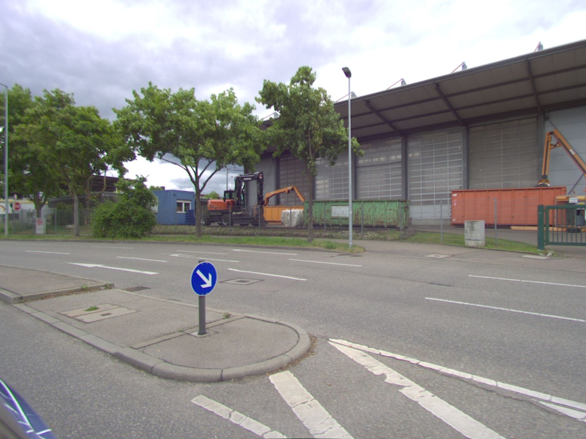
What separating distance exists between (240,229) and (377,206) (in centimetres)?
1072

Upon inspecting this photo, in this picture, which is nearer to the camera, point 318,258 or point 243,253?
point 318,258

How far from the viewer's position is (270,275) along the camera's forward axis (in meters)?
10.1

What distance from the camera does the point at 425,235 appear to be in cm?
2019

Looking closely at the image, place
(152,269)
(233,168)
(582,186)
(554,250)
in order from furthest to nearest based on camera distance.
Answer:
(582,186) > (233,168) > (554,250) > (152,269)

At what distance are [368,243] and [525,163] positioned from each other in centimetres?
1506

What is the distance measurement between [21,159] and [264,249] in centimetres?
2292

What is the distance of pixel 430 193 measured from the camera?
1182 inches

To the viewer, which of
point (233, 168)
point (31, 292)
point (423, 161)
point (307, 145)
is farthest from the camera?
point (423, 161)

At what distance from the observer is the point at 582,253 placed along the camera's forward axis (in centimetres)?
1312

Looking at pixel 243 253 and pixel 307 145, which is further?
pixel 307 145

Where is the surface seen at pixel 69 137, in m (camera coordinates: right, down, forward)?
(-14.76, -5.27, 24.53)

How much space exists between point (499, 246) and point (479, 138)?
14.9 m

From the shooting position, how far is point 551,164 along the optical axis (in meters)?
24.5

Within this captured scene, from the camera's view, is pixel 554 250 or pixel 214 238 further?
pixel 214 238

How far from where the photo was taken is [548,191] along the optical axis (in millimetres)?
21996

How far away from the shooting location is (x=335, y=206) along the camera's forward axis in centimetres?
2359

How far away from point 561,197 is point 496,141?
704 cm

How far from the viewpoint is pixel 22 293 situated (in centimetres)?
708

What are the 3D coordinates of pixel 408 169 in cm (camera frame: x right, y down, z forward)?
(998, -416, 3111)

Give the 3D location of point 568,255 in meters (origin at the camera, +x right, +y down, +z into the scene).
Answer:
(9.92, 1.25, 12.87)

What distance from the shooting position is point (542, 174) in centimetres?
2296

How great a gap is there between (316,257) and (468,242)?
6967 mm
